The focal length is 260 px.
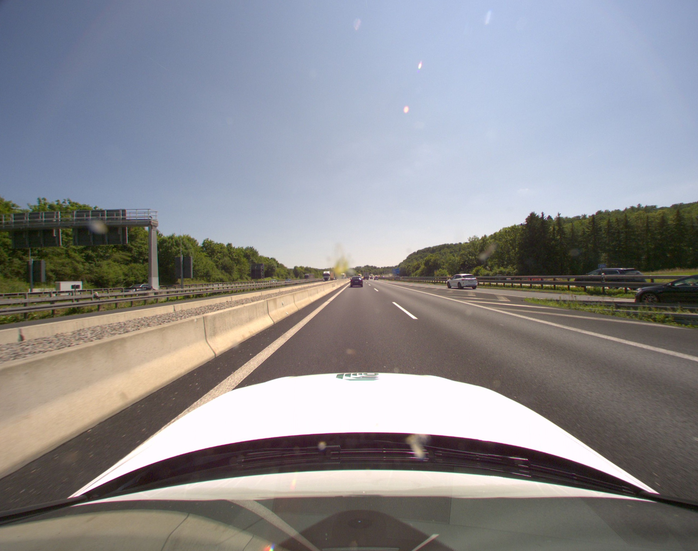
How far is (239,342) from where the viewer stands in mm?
6061

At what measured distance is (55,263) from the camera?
34.9 m

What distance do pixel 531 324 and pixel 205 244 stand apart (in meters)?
87.3

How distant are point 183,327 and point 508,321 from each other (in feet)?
28.3

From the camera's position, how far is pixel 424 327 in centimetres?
751

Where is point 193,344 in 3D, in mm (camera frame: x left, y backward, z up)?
(2866, -4661, -1249)

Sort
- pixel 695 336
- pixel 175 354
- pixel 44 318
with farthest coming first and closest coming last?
pixel 44 318 > pixel 695 336 > pixel 175 354

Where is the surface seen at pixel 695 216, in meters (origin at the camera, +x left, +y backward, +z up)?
(-75.13, -57.50, 12.51)

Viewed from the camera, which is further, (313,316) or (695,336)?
(313,316)

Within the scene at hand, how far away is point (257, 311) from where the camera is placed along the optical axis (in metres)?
7.69

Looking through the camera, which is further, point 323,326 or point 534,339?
point 323,326

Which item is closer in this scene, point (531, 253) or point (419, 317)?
point (419, 317)

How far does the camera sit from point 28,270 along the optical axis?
29970mm

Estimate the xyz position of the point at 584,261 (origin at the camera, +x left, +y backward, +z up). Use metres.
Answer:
(-59.04, -66.98, 3.25)

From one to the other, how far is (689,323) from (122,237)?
126 ft

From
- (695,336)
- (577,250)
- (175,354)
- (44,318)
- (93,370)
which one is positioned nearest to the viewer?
(93,370)

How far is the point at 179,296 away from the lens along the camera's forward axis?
28.3 metres

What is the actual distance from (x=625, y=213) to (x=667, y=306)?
80.6 m

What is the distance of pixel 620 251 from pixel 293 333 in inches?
3524

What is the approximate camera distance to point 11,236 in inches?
1040

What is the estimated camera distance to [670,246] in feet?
198

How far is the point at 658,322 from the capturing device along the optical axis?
7.72 meters

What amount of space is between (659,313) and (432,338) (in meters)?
8.18
